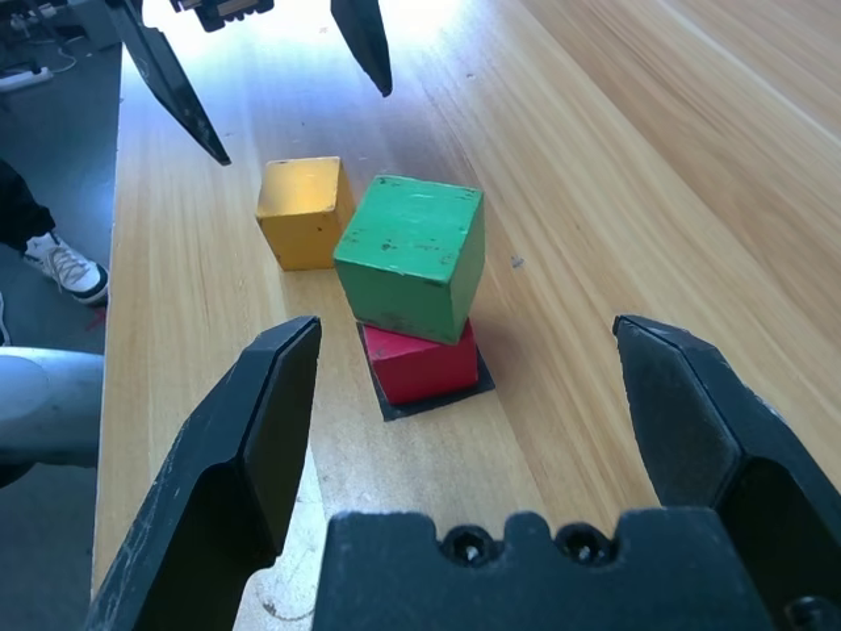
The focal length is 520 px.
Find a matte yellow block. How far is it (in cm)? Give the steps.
Position in the image: (305, 207)
Edge pixels: (302, 159), (309, 269)
Size in the image = sqrt((309 - 302)**2 + (269 - 159)**2) = 110 px
Actual size ~ 5.6 cm
Distance from the camera = focal length * actual size / size in the image = 520 * 5.6 / 110 = 26.5 cm
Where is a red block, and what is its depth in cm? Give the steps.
Position in the image: (415, 368)
Edge pixels: (372, 365), (476, 360)
Size in the image = sqrt((476 - 372)**2 + (365 - 360)**2) = 104 px
Actual size ~ 4.2 cm
Distance from the camera = focal length * actual size / size in the image = 520 * 4.2 / 104 = 21.0 cm
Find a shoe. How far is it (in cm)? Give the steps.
Position in the image: (80, 276)
Edge pixels: (57, 283), (78, 253)
Size in the image = sqrt((78 - 57)**2 + (283 - 253)**2) = 37 px
Actual size ~ 9.4 cm
Distance from the camera = focal length * actual size / size in the image = 520 * 9.4 / 37 = 132.1 cm
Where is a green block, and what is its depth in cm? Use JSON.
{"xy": [410, 250], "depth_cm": 16.7}
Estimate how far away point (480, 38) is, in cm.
38.5
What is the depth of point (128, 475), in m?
0.219
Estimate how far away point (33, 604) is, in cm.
93.9
